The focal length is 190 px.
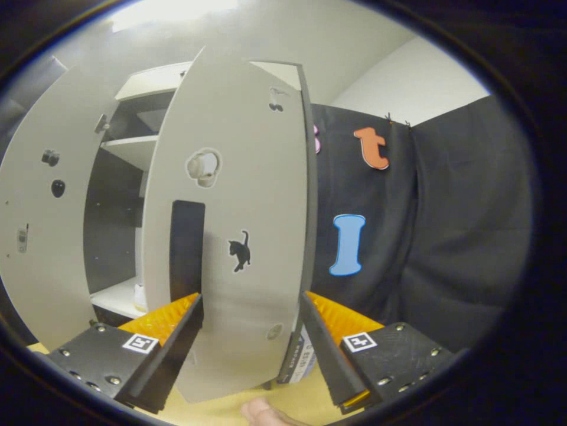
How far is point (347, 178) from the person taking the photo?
0.866 m

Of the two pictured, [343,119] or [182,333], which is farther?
[343,119]

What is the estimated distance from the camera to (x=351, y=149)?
0.881 m

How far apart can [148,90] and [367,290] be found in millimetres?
1262

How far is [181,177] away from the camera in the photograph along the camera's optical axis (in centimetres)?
18.1

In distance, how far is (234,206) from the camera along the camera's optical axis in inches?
9.02

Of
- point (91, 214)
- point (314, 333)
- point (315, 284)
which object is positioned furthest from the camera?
point (315, 284)

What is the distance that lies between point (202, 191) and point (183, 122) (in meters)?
0.103

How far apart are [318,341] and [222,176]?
21.5cm

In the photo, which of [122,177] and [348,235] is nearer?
[122,177]

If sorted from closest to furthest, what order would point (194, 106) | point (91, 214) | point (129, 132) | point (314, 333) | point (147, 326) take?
1. point (147, 326)
2. point (314, 333)
3. point (194, 106)
4. point (91, 214)
5. point (129, 132)

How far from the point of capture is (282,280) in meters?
0.277

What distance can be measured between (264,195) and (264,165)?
50 mm

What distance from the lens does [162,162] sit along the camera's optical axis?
166mm

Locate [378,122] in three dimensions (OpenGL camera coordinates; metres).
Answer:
(0.601, 0.611, -0.920)

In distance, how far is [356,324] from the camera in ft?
0.308

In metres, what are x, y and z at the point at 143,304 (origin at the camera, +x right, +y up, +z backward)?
(-0.306, -0.238, -0.292)

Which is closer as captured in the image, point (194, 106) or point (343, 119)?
point (194, 106)

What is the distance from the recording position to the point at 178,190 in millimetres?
179

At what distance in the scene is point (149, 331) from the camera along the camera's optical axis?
67 millimetres

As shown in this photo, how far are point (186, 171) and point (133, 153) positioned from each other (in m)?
0.379

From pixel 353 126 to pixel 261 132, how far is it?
0.863 meters

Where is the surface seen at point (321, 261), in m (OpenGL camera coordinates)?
(0.179, -0.245, -0.827)
